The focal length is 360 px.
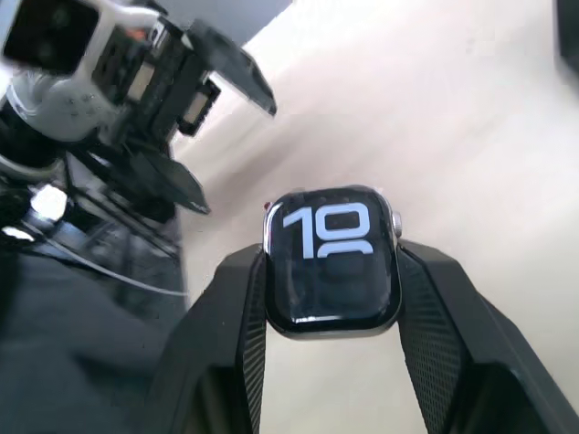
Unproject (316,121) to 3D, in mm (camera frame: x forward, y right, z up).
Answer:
(329, 25, 88)

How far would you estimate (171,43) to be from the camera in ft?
0.616

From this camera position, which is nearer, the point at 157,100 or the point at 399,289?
the point at 399,289

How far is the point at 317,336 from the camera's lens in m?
0.086

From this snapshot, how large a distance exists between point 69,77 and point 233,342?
17.9 centimetres

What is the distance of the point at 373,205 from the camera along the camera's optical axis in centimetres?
9.4

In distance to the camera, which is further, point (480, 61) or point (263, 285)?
point (480, 61)

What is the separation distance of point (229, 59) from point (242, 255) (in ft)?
0.459

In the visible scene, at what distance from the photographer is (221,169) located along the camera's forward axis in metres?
0.363

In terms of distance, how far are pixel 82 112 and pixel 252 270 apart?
25.2 cm

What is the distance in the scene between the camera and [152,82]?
0.633 ft

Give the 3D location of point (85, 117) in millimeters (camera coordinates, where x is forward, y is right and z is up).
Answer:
(270, -154, 75)

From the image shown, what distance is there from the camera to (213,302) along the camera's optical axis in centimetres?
7.1

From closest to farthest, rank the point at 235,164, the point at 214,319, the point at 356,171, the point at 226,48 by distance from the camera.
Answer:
1. the point at 214,319
2. the point at 226,48
3. the point at 356,171
4. the point at 235,164

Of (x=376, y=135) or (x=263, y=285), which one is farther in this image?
(x=376, y=135)

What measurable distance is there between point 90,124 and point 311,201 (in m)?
0.248

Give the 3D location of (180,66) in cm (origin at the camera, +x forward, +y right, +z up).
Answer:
(19.5, -5.9, 8.2)

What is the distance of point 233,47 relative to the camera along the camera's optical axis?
0.195 meters

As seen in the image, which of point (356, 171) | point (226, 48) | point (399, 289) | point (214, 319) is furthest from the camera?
point (356, 171)

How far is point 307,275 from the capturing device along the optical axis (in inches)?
3.51

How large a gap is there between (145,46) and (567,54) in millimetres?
219

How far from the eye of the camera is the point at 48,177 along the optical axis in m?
0.314

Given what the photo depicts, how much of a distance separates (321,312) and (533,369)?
0.042 meters
